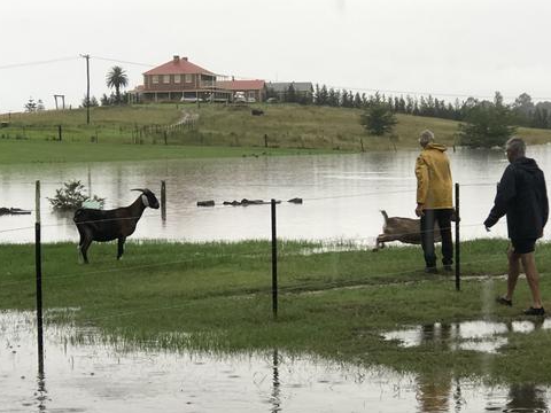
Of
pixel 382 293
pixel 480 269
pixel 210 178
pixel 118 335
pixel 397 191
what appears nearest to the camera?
pixel 118 335

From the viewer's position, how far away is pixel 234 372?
9.39 metres

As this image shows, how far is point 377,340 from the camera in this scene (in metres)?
10.5

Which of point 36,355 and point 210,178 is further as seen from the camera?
point 210,178

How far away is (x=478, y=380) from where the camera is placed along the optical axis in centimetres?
860

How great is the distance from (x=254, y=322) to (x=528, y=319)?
304 cm

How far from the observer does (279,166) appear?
7269 centimetres

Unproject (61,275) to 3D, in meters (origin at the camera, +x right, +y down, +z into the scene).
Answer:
(-3.51, 1.14, 16.95)

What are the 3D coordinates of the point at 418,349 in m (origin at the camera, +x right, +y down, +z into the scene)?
(1.37, 1.37, 9.92)

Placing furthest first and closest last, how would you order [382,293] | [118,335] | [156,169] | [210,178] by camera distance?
[156,169], [210,178], [382,293], [118,335]

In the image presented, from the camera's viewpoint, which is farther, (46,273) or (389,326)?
(46,273)

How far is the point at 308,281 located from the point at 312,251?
477 centimetres

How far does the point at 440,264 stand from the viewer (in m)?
16.5

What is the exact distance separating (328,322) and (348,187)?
122 feet

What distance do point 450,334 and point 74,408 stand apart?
419 centimetres

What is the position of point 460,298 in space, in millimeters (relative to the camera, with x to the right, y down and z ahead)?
(2293, 1143, 12792)

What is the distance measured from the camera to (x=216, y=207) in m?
36.5

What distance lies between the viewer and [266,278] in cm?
1551

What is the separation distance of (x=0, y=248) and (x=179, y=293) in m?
8.18

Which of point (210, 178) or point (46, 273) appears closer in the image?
point (46, 273)

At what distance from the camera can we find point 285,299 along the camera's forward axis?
13227mm

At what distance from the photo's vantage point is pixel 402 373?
9.02m

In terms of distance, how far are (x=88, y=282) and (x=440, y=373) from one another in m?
8.35
